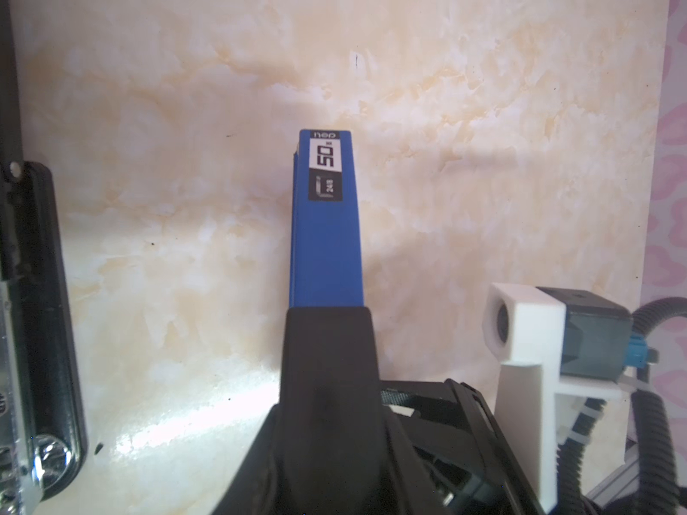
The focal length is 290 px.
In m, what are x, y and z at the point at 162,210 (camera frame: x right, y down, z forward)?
(-0.099, -0.024, 0.152)

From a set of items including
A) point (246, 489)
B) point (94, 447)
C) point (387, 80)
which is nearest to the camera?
point (246, 489)

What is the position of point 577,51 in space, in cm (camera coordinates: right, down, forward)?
(24.0, -19.9, 30.9)

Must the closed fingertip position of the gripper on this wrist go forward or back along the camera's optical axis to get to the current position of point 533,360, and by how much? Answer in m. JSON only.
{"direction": "forward", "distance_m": 0.034}

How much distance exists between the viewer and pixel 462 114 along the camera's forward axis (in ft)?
0.803

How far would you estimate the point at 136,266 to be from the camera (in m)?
0.149

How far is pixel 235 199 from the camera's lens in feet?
0.554

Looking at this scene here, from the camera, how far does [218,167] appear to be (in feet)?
0.535

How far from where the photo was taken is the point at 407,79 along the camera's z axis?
21.6 cm

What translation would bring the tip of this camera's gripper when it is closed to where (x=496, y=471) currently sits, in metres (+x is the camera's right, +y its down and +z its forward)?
(0.076, 0.042, 0.044)

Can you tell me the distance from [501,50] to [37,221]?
1.126 feet

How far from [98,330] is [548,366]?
0.709 feet

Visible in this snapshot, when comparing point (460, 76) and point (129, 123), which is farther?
point (460, 76)

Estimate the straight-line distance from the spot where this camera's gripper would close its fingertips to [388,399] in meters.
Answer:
0.085

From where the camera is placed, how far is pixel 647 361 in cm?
13.5

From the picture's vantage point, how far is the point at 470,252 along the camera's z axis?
0.876 feet

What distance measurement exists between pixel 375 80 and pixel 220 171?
124 millimetres

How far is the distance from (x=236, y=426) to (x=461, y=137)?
0.875 ft

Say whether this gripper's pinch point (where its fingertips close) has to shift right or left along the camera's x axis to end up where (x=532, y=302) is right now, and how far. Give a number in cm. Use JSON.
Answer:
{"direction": "right", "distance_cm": 8.6}

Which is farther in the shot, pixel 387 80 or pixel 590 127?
pixel 590 127

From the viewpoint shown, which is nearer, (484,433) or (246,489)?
(246,489)

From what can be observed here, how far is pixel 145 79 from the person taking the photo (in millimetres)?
143

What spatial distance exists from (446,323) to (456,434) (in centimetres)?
12.4

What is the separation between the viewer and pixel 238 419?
184 millimetres

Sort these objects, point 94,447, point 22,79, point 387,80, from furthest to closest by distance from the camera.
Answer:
point 387,80 → point 94,447 → point 22,79

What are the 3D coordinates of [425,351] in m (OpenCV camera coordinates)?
(0.070, 0.076, 0.254)

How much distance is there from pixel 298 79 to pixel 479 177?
0.572 feet
